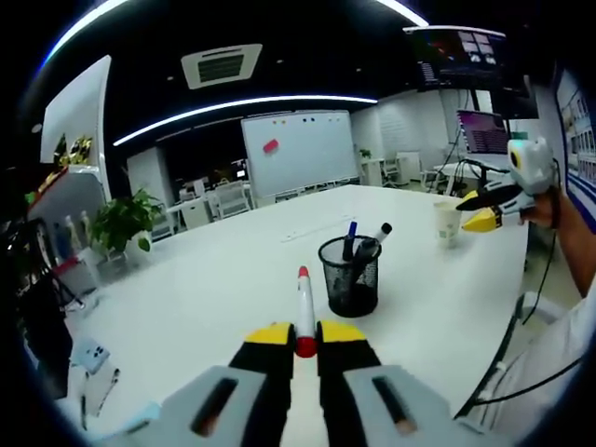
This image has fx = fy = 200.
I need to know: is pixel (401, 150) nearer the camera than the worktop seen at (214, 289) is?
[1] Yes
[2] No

[2] No

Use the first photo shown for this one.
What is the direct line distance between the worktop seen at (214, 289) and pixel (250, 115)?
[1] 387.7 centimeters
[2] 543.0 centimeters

[2] 543.0 centimeters

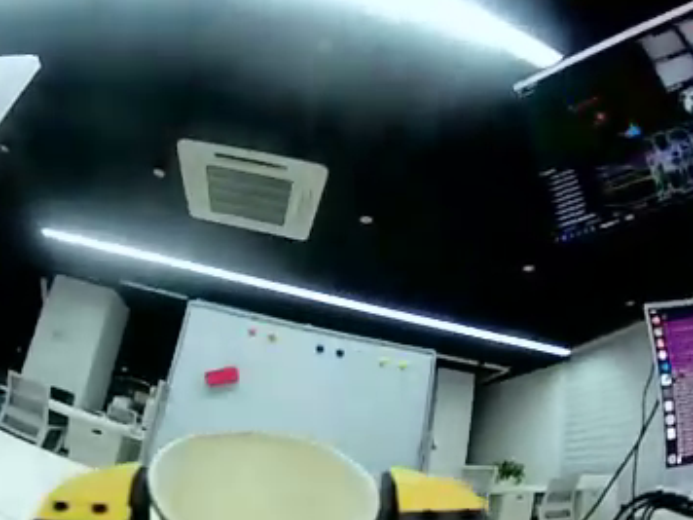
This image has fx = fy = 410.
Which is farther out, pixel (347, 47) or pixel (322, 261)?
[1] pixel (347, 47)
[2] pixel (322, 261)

[2] pixel (322, 261)

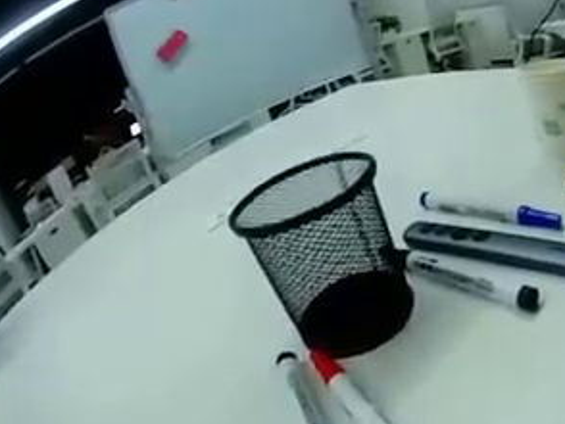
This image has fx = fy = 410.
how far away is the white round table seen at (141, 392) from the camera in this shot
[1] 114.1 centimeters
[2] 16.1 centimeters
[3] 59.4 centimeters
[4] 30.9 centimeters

[4] 30.9 centimeters

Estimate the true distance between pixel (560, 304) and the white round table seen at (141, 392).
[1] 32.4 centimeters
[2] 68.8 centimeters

[1] 32.4 centimeters

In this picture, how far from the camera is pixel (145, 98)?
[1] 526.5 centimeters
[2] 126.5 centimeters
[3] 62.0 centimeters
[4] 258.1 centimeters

[2] 126.5 centimeters

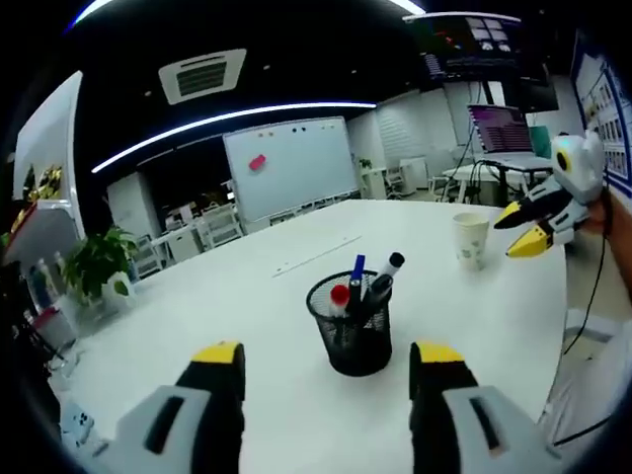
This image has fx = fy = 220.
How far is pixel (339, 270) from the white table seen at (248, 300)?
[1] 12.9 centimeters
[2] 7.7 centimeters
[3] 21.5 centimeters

[3] 21.5 centimeters

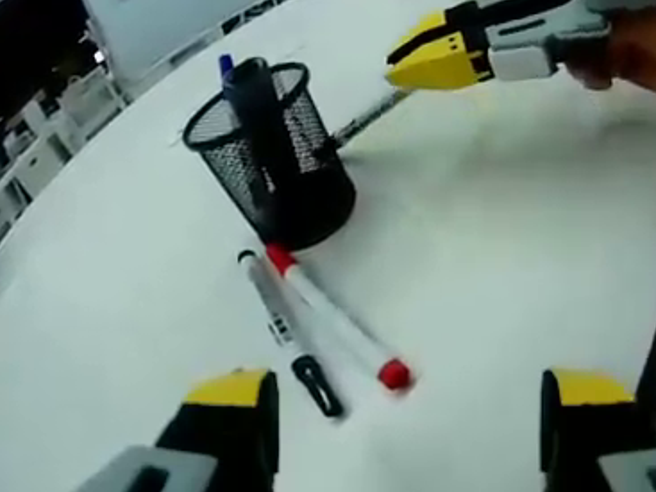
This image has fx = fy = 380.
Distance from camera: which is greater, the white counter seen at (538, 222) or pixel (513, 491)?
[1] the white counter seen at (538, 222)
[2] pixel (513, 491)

[1] the white counter seen at (538, 222)

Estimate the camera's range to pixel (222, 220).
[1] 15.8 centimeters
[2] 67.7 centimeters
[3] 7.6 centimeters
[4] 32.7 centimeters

[4] 32.7 centimeters

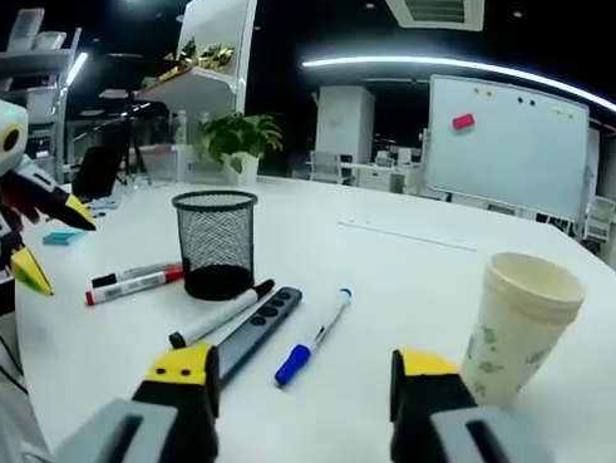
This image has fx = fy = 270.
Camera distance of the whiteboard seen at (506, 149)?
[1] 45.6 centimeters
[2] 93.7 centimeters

[2] 93.7 centimeters

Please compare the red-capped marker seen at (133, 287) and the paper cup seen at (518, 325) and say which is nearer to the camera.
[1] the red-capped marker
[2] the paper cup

[2] the paper cup

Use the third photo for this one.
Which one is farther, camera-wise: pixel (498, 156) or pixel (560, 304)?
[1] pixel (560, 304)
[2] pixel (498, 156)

[2] pixel (498, 156)

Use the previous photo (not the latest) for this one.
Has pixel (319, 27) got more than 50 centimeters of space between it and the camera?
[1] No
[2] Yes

[2] Yes

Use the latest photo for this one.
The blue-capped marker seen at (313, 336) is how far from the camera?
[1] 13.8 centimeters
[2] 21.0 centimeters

[2] 21.0 centimeters

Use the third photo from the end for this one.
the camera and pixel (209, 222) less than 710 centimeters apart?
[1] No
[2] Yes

[2] Yes

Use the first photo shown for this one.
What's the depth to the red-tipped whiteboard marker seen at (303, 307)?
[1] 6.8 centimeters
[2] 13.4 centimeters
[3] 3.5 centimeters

[2] 13.4 centimeters

